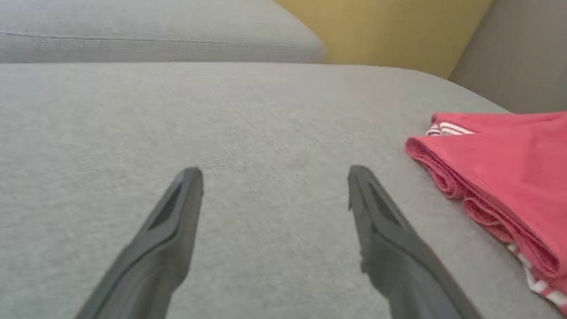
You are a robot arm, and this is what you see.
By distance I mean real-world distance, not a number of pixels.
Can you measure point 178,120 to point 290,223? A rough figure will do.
10 centimetres
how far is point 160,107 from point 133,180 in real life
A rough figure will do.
8 centimetres
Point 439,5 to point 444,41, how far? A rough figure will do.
10 centimetres
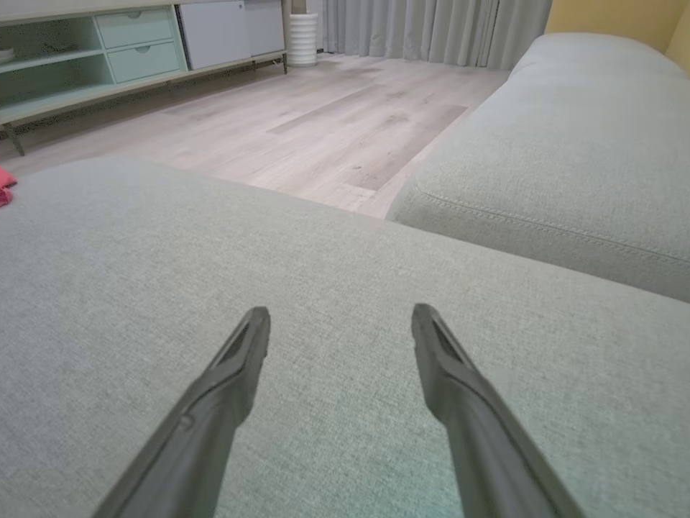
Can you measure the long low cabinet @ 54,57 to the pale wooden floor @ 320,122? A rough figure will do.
120 centimetres
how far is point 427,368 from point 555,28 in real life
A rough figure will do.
278 centimetres
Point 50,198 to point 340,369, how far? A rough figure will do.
37 centimetres
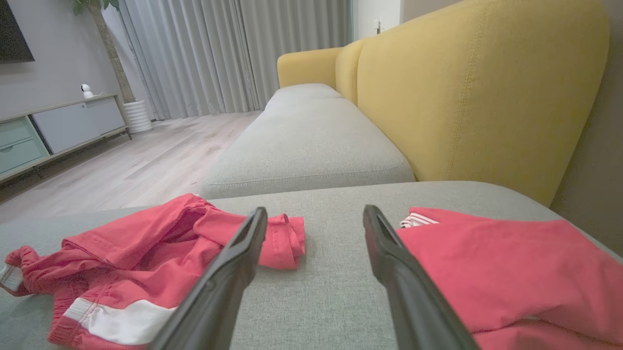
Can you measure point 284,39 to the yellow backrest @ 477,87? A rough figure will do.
333 centimetres
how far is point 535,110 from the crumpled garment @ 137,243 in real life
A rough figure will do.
68 centimetres
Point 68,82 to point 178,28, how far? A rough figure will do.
150 centimetres
